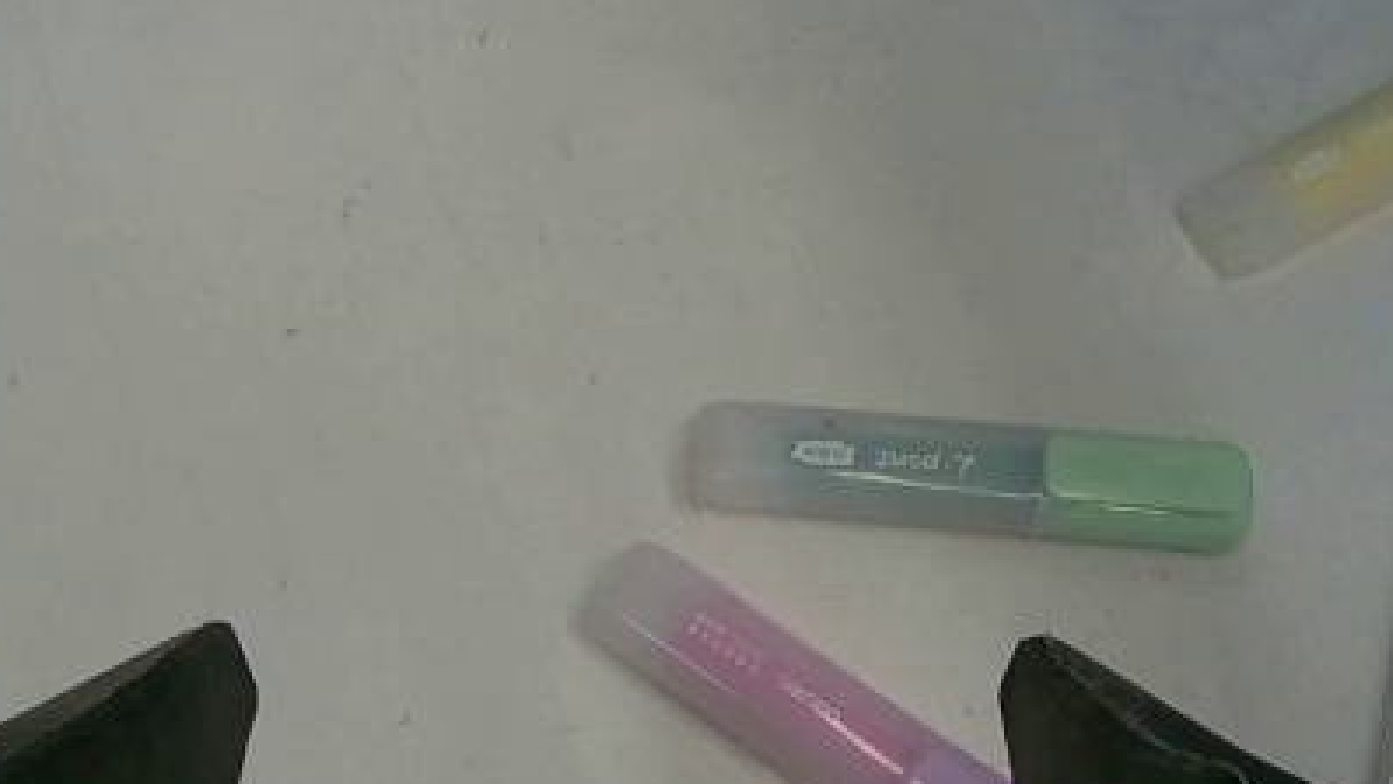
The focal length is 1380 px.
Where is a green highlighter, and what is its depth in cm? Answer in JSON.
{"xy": [761, 460], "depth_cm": 29.4}
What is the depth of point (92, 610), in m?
0.30
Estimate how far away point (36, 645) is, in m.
0.30
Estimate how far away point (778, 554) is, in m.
0.30
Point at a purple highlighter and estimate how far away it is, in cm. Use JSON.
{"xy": [855, 750], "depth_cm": 27.2}
